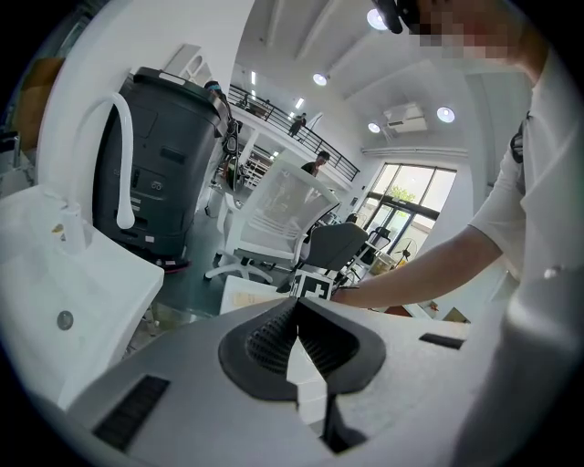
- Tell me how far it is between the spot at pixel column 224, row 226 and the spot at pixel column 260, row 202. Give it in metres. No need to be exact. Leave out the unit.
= 0.3
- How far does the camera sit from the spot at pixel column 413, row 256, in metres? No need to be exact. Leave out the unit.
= 3.2
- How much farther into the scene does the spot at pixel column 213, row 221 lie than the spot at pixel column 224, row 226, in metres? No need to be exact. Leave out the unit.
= 0.8
